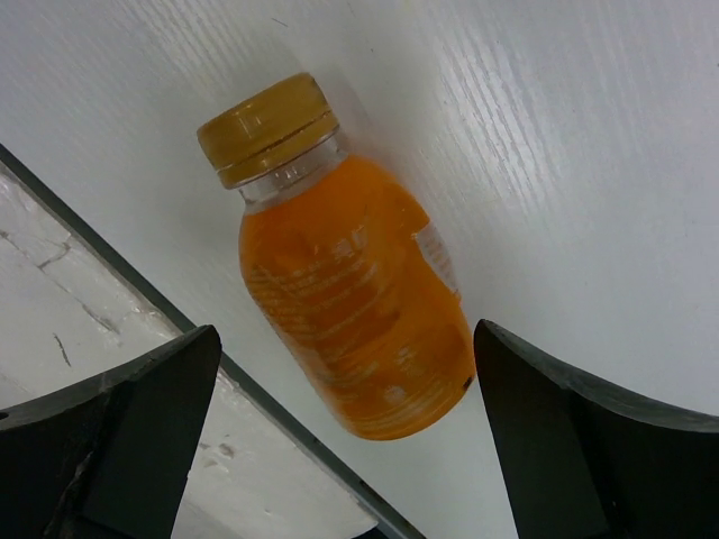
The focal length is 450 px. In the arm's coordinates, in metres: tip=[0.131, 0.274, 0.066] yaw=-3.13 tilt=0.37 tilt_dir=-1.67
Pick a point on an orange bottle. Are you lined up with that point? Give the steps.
Orange bottle: at (345, 266)
Where the gripper would land: (346, 330)
Offset right in the picture ≈ 0.000 m
Offset up in the picture ≈ 0.028 m
Picture right, in the arm's axes = (cos(yaw), sin(yaw)) = (cos(-3.13), sin(-3.13)) = (-1.000, -0.012)
Picture up, in the arm's axes = (-sin(yaw), cos(yaw)) = (0.012, -1.000)
Move = offset right × picture right + offset up × picture up = 0.000 × (-1.000, -0.012) + 0.028 × (0.012, -1.000) = (0.000, -0.028) m
Target = tip + move = (0.131, 0.274) + (0.000, -0.028) = (0.131, 0.246) m
Distance to move = √(0.000² + (-0.028)²) = 0.028 m
Lined up (within 0.02 m)? 0.028 ≥ 0.02, so no
